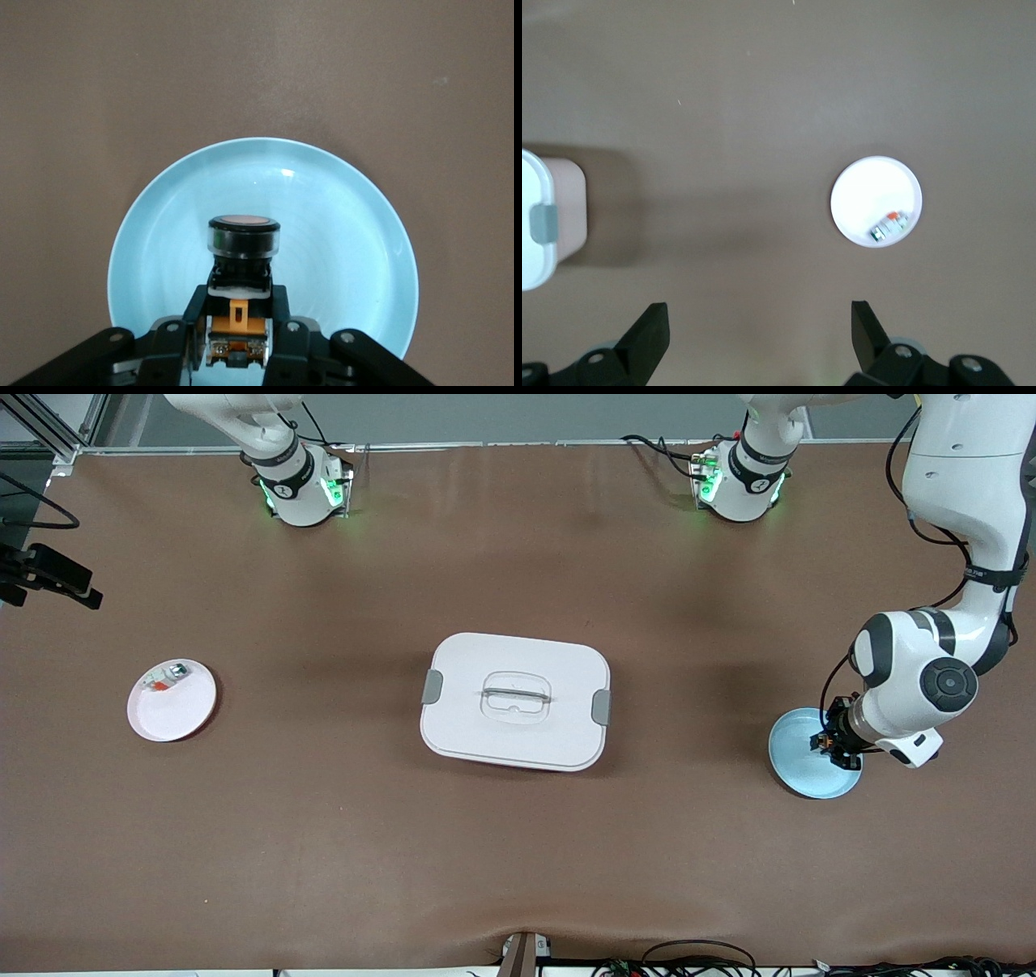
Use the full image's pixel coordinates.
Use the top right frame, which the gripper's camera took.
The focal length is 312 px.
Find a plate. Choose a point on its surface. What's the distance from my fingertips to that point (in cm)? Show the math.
Where the fingertips would meet: pixel (760, 307), depth ≈ 16.4 cm
Plate: pixel (876, 202), depth ≈ 64.1 cm
Ahead = object depth - fingertip depth = 64.1 - 16.4 = 47.7 cm
Right of the fingertips ≈ 20.7 cm
Down from the fingertips ≈ -4.3 cm
Total distance = √(ahead² + right² + down²) = √(47.7² + 20.7² + (-4.3)²) = 52.2 cm
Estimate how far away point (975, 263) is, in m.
0.662
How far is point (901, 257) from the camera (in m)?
0.661
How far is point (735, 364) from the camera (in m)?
0.698
